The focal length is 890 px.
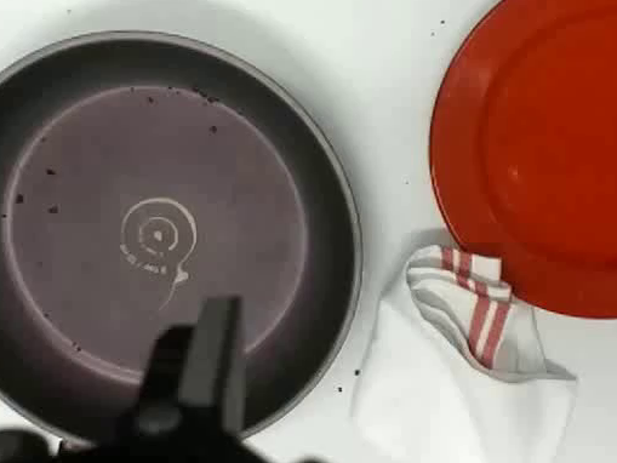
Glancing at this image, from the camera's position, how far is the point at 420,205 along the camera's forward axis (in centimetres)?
66.1

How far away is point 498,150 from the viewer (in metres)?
0.640

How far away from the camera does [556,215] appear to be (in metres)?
0.653

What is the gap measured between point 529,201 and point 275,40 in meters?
0.219

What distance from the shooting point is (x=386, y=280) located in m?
0.679

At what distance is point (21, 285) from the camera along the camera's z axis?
0.691m

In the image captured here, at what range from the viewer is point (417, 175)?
2.152ft

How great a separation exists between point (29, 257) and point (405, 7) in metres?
0.340

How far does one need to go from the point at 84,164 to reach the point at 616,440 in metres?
0.464

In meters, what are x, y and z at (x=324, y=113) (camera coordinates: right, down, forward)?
(0.012, -0.086, 0.649)

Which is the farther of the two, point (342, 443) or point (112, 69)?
point (342, 443)

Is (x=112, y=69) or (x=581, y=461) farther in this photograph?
(x=581, y=461)

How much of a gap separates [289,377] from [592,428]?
0.793ft

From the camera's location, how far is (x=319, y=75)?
64.2 centimetres

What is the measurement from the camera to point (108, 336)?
69.9 centimetres

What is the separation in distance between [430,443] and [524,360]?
0.100m

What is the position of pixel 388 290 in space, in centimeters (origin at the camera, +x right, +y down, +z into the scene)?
(6.1, 4.5, 68.0)

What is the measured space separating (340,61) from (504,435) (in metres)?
0.315

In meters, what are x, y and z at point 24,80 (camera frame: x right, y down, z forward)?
(-0.193, -0.103, 0.608)

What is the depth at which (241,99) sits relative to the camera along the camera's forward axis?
627 mm
